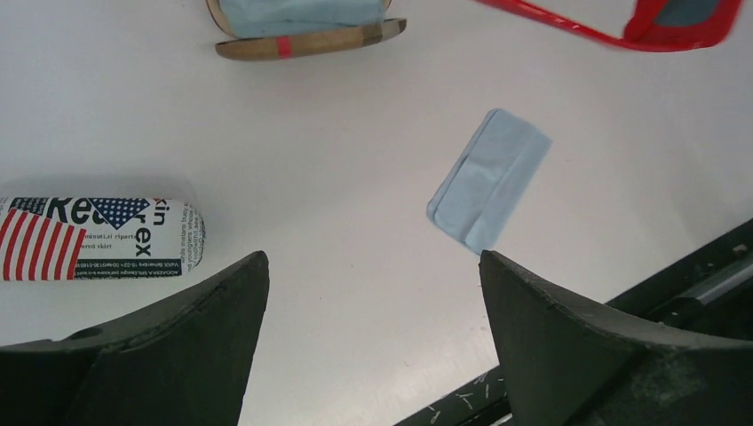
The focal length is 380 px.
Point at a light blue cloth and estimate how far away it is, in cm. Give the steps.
Position in the image: (474, 201)
Edges: (459, 159), (519, 199)
Apparent size = √((519 − 459)² + (199 − 159)²) = 72 px
Actual size ≈ 6.8 cm
Distance = focal length × actual size / apparent size = 380 × 6.8 / 72 = 35.9 cm
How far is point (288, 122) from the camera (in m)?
0.338
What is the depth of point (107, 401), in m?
0.061
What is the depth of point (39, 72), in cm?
31.0
